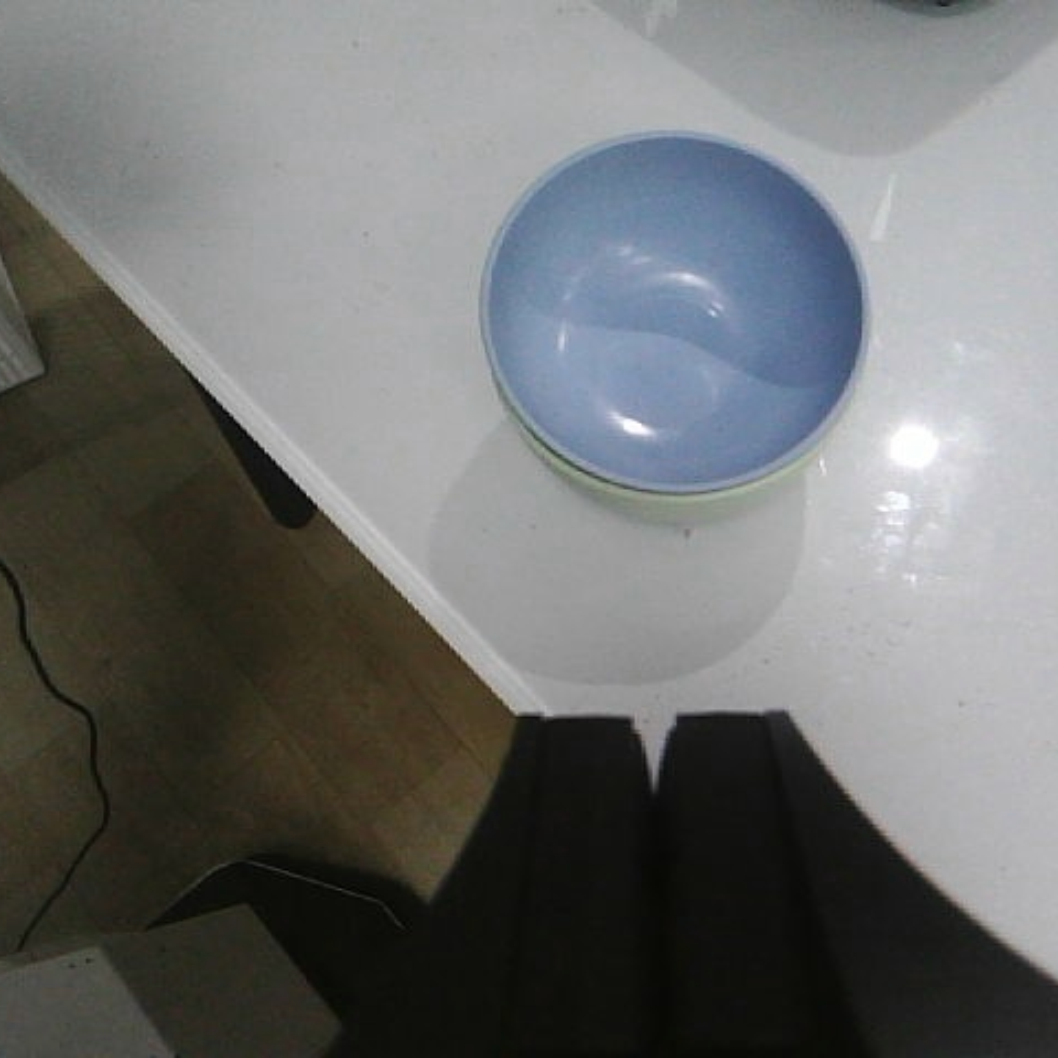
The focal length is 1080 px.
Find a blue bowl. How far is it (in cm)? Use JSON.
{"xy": [673, 298], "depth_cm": 43.4}
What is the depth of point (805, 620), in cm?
39.5
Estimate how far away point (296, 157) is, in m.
0.51
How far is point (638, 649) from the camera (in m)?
0.39
